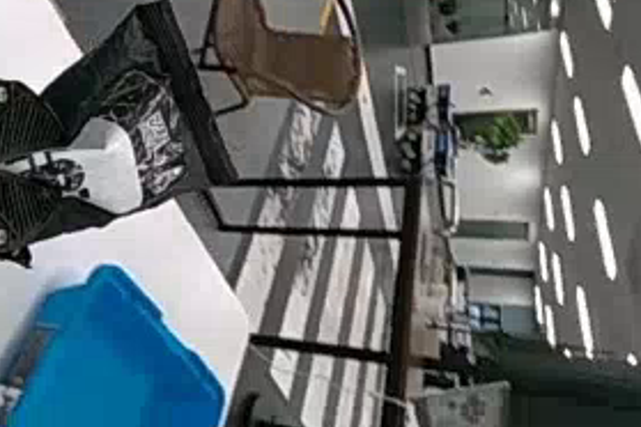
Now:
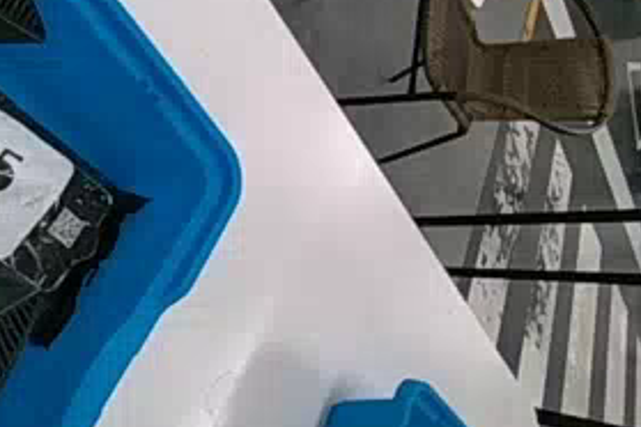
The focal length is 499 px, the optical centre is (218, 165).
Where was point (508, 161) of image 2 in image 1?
[294, 137]
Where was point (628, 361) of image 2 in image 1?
[370, 304]
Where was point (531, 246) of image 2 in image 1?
[306, 211]
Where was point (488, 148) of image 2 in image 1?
[278, 124]
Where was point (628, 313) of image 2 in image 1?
[374, 268]
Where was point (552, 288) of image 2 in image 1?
[319, 247]
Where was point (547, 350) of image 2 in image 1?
[311, 296]
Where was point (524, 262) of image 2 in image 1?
[299, 224]
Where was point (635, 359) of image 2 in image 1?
[376, 302]
